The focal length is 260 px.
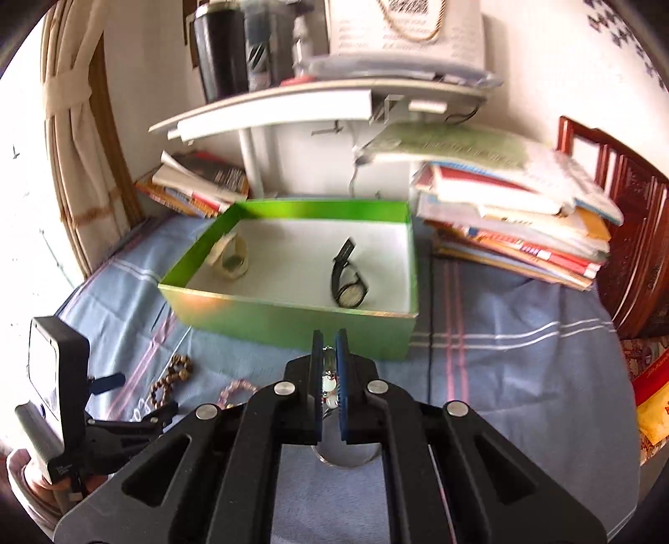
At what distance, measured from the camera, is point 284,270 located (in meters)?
0.36

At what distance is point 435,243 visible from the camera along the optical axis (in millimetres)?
355

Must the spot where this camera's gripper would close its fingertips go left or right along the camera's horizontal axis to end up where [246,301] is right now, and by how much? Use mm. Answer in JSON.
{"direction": "left", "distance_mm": 77}

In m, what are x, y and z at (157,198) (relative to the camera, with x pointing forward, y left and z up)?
(0.507, 0.423, 0.179)

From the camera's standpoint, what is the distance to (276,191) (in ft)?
2.03

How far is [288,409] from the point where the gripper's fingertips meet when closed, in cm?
6.0

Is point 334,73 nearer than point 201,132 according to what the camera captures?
Yes

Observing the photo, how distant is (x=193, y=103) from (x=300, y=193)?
1.274 ft

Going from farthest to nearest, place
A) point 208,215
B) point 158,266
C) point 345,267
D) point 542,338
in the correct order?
1. point 208,215
2. point 158,266
3. point 345,267
4. point 542,338

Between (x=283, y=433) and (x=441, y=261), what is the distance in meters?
0.33

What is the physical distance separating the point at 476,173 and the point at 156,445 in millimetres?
338

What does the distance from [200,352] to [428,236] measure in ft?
1.21

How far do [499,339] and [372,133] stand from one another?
438 mm

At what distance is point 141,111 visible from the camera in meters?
0.44

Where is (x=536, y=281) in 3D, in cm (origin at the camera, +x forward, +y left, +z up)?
(28.6, -29.8, -1.4)

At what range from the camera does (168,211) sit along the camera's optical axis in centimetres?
58.8

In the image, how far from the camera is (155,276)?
0.37 metres

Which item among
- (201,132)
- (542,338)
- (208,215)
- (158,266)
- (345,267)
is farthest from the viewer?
(208,215)

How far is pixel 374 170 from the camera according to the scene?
0.52 m

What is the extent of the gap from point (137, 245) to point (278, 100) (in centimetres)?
49.7

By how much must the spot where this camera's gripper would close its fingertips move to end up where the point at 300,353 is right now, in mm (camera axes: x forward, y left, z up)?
(130, 33, -49)

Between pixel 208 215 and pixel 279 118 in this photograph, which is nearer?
pixel 279 118

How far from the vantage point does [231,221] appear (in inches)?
15.39

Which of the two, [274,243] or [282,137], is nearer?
[274,243]

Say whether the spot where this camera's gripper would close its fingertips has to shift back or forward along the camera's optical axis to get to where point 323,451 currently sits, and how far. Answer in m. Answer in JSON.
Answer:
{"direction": "forward", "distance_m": 0.050}

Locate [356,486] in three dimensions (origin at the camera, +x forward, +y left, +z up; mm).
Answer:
(152, -21, -171)

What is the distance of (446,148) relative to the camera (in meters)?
0.24
